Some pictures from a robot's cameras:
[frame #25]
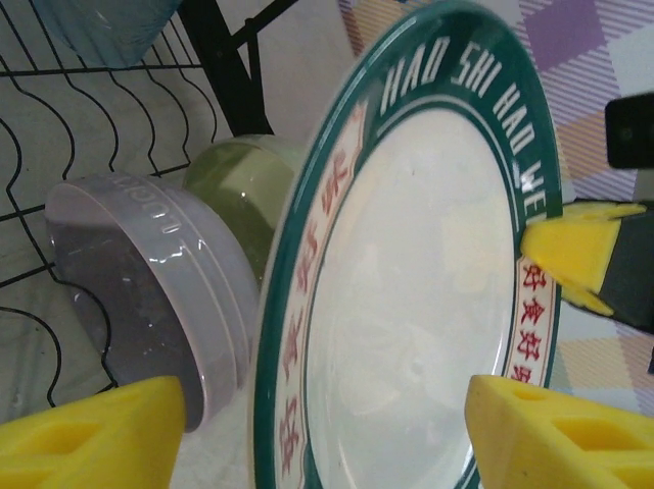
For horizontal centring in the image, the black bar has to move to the right.
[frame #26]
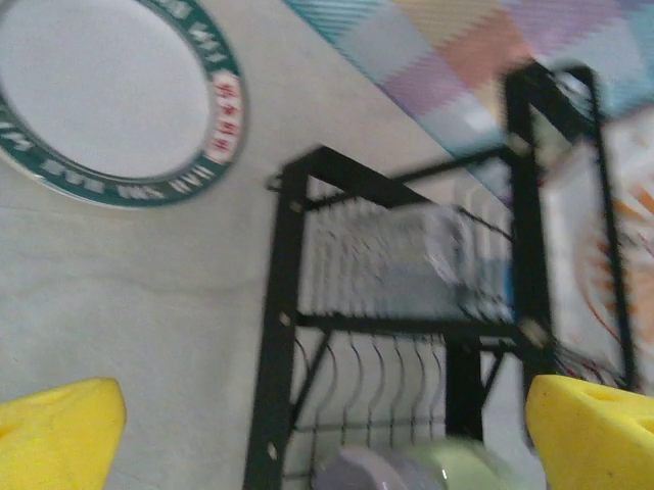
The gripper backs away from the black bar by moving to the left.
